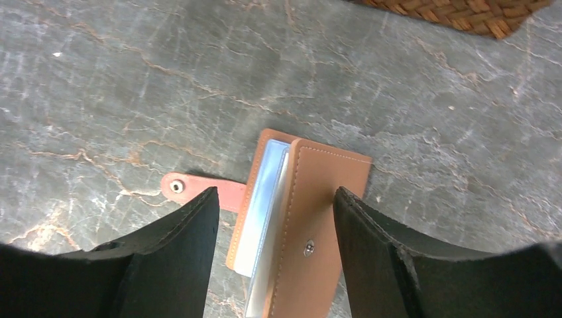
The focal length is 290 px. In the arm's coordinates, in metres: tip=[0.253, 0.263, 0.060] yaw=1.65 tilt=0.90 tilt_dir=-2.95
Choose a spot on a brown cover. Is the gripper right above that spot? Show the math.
Brown cover: pixel (327, 168)
Going straight down, the gripper lands at: (276, 192)
Gap right in the picture ≈ 0.026 m
Gap up in the picture ≈ 0.012 m
Picture right, in the arm's axes = (cos(yaw), sin(yaw)) = (cos(1.65), sin(1.65)) = (-0.079, 0.997)
Picture up, in the arm's axes = (-sin(yaw), cos(yaw)) = (-0.997, -0.079)
Move = gap right * picture right + gap up * picture up = 0.026 * (-0.079, 0.997) + 0.012 * (-0.997, -0.079) = (-0.014, 0.025) m
Target = tip + move = (0.253, 0.263) + (-0.014, 0.025) = (0.239, 0.288) m
Length of the move = sqrt((-0.014)^2 + 0.025^2) = 0.029 m
Lined up (within 0.02 m)? 0.029 >= 0.02, so no
